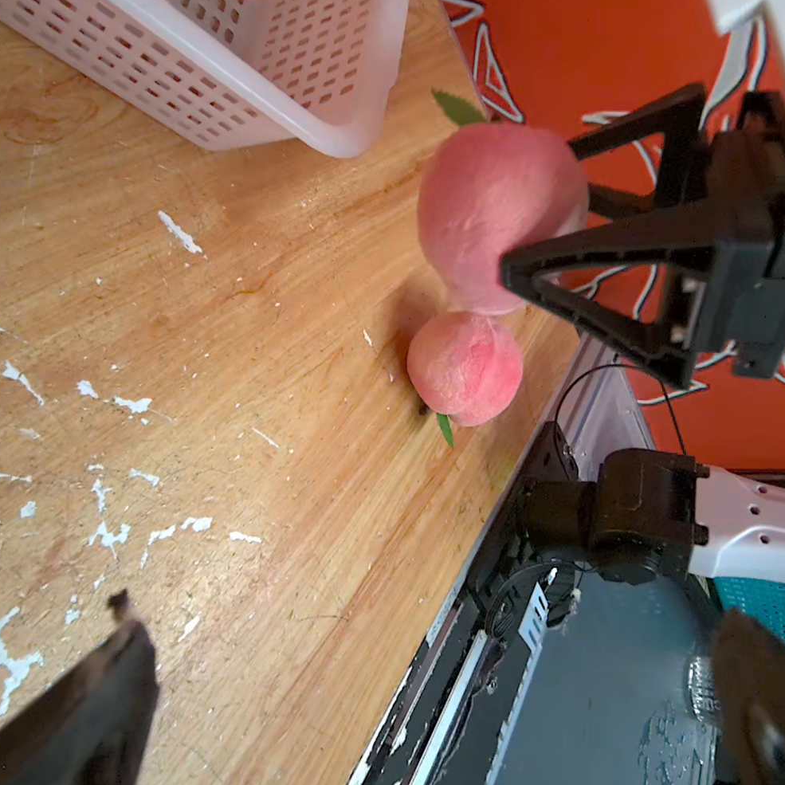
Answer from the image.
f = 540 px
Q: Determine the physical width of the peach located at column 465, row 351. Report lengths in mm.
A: Around 78 mm, I'd say.
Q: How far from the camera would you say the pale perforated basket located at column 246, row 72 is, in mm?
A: It's about 211 mm away.
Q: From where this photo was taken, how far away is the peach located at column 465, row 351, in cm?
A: Roughly 36.1 cm.
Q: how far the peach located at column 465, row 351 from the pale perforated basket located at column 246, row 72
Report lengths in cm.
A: Straight line: 20.8 cm.
